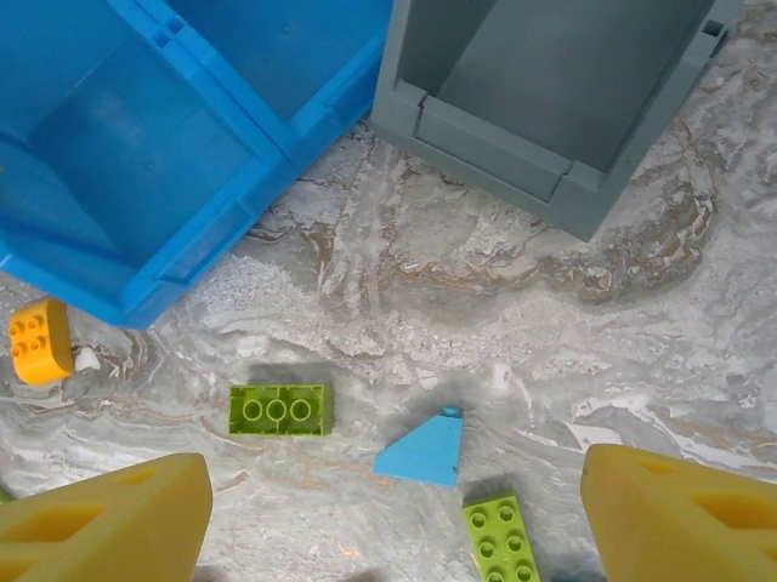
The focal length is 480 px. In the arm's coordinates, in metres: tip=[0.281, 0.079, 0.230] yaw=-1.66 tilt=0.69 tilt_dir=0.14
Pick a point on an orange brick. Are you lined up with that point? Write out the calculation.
Orange brick: pixel (39, 341)
Spot straight below the gripper: (453, 424)
Offset right in the image ~ -0.293 m
Offset up in the image ~ 0.058 m
Image right, in the arm's axes = (cos(yaw), sin(yaw)) = (cos(-1.66), sin(-1.66)) = (-0.089, -0.996)
Image up, in the arm's axes = (-sin(yaw), cos(yaw)) = (0.996, -0.089)
Move = offset right * image right + offset up * image up = -0.293 * (-0.089, -0.996) + 0.058 * (0.996, -0.089) = (0.084, 0.287) m
Goal = tip + move = (0.281, 0.079) + (0.084, 0.287) = (0.365, 0.366) m
Distance to move = sqrt(0.084**2 + 0.287**2) = 0.299 m
Lined up (within 0.02 m)? 0.299 >= 0.02, so no
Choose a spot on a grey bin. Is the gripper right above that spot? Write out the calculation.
Grey bin: pixel (546, 85)
Spot straight below the gripper: (453, 424)
Offset right in the image ~ 0.074 m
Offset up in the image ~ 0.227 m
Image right, in the arm's axes = (cos(yaw), sin(yaw)) = (cos(-1.66), sin(-1.66)) = (-0.089, -0.996)
Image up, in the arm's axes = (-sin(yaw), cos(yaw)) = (0.996, -0.089)
Move = offset right * image right + offset up * image up = 0.074 * (-0.089, -0.996) + 0.227 * (0.996, -0.089) = (0.220, -0.094) m
Goal = tip + move = (0.281, 0.079) + (0.220, -0.094) = (0.501, -0.015) m
Distance to move = sqrt(0.220**2 + (-0.094)**2) = 0.239 m
Lined up (within 0.02 m)? 0.239 >= 0.02, so no
